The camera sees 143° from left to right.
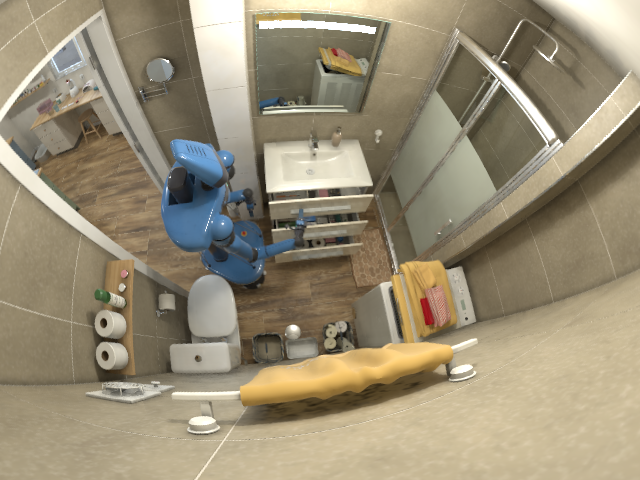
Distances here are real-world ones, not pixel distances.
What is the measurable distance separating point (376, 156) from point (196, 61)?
1618 millimetres

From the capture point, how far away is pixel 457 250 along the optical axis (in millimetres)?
1411

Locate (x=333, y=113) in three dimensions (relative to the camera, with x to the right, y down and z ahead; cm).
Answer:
(9.3, -87.4, 162.2)

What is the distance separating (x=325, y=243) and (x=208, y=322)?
3.830 feet

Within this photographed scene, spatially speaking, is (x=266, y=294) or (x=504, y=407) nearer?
(x=504, y=407)

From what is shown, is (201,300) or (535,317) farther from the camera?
(201,300)

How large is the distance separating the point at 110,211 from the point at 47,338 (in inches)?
98.82

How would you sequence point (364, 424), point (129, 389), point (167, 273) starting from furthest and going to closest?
point (167, 273), point (129, 389), point (364, 424)

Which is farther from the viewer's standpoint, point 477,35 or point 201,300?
point 201,300

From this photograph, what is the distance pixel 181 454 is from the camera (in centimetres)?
21.1

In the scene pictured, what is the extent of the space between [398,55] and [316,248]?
1.50m

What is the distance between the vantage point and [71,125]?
2334mm

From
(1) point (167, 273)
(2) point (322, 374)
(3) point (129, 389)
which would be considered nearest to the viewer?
(2) point (322, 374)

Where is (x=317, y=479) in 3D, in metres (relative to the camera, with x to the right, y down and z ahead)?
(-0.002, 0.226, 0.166)

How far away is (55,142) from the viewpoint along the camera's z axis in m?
2.21

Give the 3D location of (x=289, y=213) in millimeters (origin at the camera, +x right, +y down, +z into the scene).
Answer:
(-212, -184, 1764)

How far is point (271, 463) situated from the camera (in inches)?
8.15

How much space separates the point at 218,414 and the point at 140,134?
172.6cm

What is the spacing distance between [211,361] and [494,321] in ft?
5.23

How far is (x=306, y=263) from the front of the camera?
2350 mm

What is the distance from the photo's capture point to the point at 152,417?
0.35 m

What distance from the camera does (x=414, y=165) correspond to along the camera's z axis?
1860 mm

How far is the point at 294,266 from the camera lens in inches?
91.52
